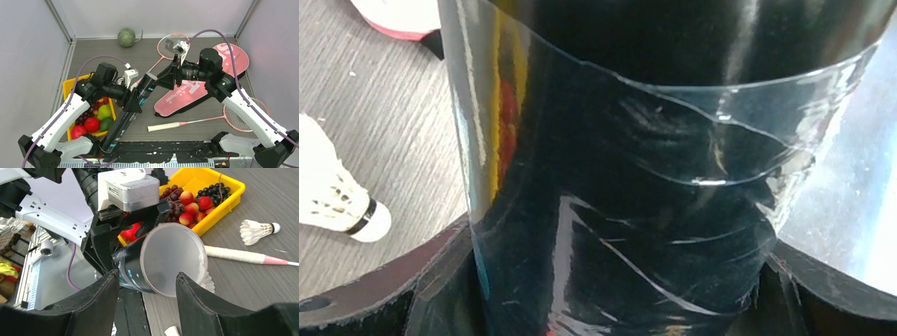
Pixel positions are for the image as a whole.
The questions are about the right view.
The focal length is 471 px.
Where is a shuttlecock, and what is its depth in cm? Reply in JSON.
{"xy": [312, 184], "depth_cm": 25.8}
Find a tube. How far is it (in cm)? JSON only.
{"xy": [653, 45], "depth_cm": 5.3}
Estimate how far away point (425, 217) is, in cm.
32.7
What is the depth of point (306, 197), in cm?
25.8
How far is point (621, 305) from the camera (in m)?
0.08
